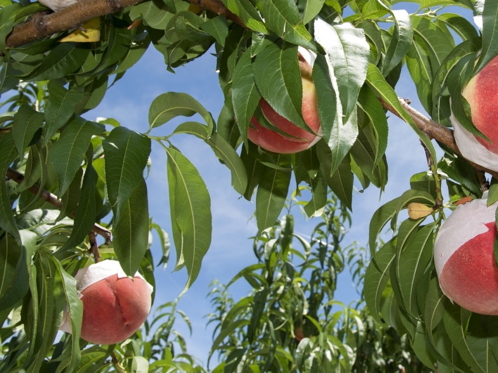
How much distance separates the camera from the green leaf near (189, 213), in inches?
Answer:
26.6 in
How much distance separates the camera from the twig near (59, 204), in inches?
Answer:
32.7 in
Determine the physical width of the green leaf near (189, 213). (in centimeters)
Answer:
3.3 cm
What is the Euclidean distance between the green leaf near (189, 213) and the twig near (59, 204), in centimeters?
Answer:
22.6 cm
